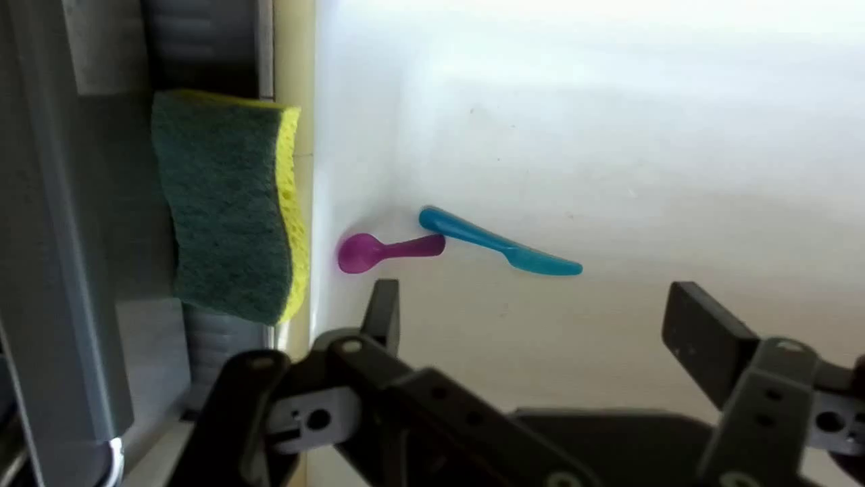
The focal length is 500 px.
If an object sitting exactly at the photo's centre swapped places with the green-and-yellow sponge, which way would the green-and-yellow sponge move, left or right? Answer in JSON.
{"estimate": "right"}

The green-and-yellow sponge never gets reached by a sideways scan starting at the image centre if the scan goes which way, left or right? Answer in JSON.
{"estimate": "right"}

